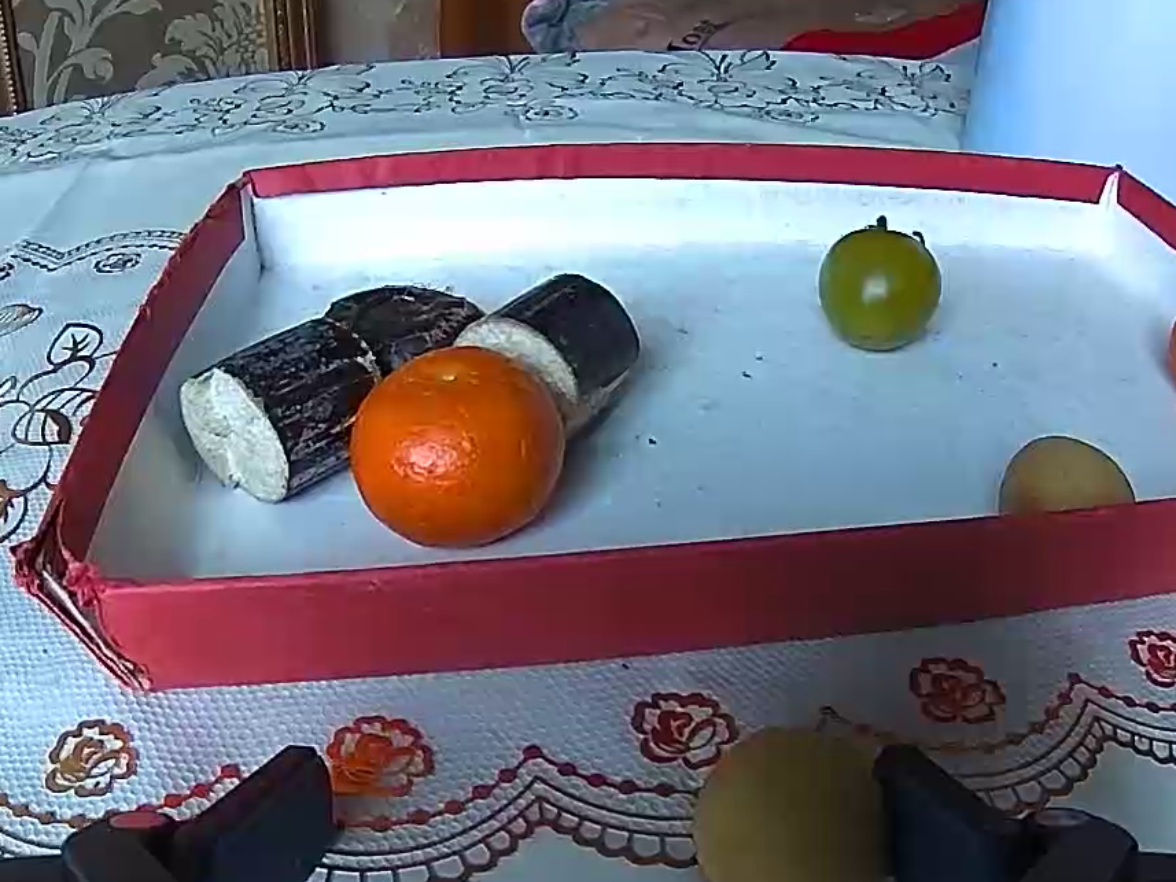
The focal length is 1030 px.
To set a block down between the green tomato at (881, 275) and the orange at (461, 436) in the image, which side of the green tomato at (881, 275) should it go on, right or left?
left

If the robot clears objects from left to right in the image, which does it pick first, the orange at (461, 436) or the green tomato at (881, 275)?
the orange

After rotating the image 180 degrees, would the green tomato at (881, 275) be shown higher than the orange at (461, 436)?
no

